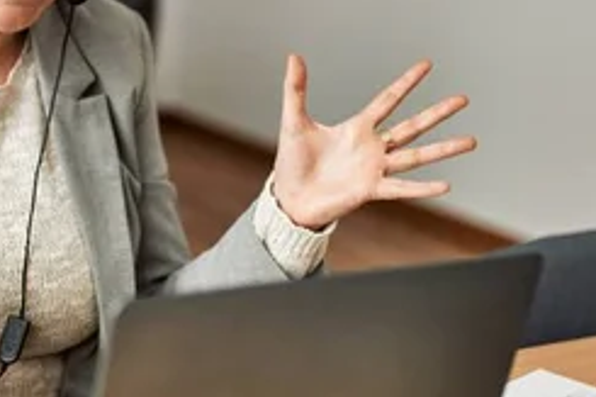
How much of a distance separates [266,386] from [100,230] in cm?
72

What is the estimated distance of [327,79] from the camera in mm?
5739

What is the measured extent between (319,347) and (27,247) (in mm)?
694

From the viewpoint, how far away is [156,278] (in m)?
1.73

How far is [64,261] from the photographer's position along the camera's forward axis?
1.58 metres

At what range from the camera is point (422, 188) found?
1464 mm

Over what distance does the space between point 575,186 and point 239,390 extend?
153 inches

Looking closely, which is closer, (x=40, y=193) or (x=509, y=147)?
(x=40, y=193)

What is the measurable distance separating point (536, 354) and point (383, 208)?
3888 mm

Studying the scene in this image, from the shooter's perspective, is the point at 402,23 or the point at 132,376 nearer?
the point at 132,376

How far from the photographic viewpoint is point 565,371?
1.57m

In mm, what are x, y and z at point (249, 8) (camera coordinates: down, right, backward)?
(-799, -203, -6180)

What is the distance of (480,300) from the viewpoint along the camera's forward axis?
3.34ft

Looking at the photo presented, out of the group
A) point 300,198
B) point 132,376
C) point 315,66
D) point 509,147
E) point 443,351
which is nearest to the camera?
point 132,376

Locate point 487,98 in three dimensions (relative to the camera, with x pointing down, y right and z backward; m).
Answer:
(-0.33, 0.63, -4.98)

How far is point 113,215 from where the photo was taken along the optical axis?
163 cm

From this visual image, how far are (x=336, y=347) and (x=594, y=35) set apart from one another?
3760 millimetres

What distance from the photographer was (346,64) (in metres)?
5.62

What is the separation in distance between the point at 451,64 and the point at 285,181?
367 cm

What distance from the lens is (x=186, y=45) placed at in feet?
21.9

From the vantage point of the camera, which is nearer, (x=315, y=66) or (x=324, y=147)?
(x=324, y=147)

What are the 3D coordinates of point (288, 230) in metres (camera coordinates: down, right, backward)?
(0.03, -0.01, -1.52)

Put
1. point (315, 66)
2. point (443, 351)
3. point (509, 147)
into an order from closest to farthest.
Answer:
point (443, 351) < point (509, 147) < point (315, 66)
